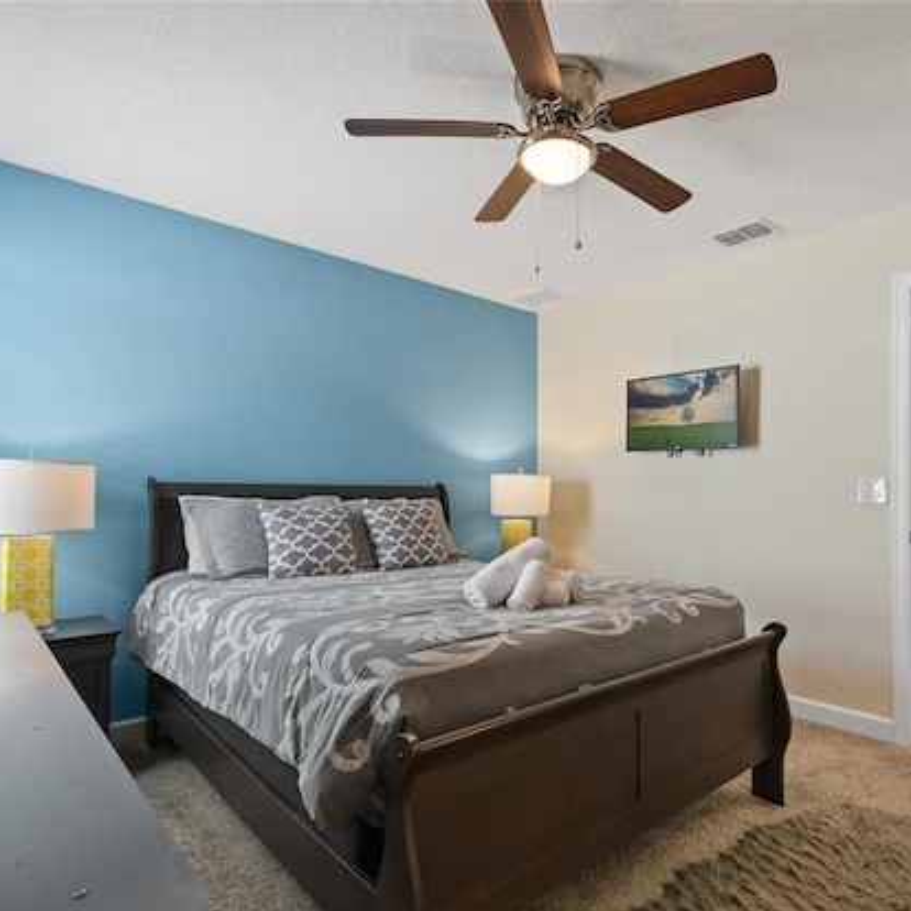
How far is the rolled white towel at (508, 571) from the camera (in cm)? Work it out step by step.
Edges: (471, 604), (544, 540)
True span ~ 33.9 cm
Span in pixels = sqrt((544 - 471)**2 + (604 - 540)**2) = 97 px
Focal length ~ 650 px
Depth = focal length * true span / span in pixels = 650 * 33.9 / 97 = 227.2 cm
